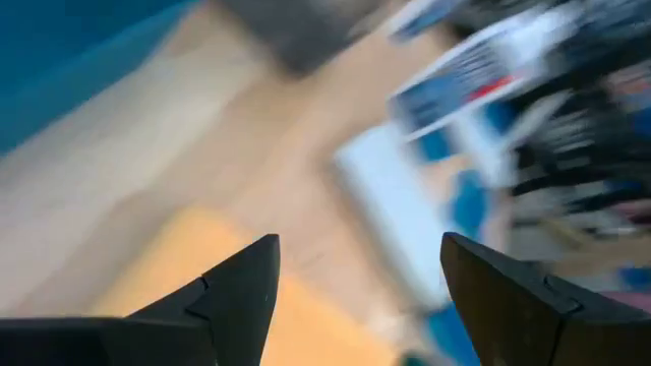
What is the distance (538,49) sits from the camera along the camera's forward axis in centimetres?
29.9

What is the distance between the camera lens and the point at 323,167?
29.3 centimetres

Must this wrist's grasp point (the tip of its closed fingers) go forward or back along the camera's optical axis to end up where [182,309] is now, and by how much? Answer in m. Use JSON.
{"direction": "back", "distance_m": 0.050}

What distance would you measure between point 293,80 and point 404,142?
134 mm

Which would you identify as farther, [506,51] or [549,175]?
[549,175]

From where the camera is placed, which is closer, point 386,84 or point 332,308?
point 332,308

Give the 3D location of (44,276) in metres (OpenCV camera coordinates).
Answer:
(-0.131, 0.041, 0.150)

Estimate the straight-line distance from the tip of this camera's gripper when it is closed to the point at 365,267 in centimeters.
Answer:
18.6

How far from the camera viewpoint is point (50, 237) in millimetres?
156

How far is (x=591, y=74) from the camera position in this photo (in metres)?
0.615

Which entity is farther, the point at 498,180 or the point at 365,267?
the point at 498,180

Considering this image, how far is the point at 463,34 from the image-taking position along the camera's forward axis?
0.646 meters

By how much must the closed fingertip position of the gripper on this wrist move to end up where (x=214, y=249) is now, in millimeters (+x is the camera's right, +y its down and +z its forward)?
(-81, 20, 96)

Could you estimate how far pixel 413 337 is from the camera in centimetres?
29.9

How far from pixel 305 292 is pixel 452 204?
0.861 feet

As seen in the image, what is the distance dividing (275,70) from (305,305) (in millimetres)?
199

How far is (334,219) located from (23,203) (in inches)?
7.75

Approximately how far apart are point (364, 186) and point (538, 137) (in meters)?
0.631

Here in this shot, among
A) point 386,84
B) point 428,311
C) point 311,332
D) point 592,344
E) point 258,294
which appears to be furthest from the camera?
point 386,84

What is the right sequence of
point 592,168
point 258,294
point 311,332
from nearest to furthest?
point 258,294 → point 311,332 → point 592,168

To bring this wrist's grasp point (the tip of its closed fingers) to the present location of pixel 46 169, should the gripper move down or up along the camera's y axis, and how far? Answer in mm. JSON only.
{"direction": "up", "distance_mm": 28}

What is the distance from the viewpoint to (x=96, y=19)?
0.665ft

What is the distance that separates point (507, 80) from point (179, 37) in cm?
29.3

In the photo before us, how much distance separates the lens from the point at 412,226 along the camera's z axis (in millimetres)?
316

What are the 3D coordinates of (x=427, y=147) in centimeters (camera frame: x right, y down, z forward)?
(12.5, -4.9, 41.5)

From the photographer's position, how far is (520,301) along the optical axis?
69 mm

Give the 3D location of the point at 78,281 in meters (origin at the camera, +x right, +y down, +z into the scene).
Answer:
(-0.121, 0.046, 0.157)
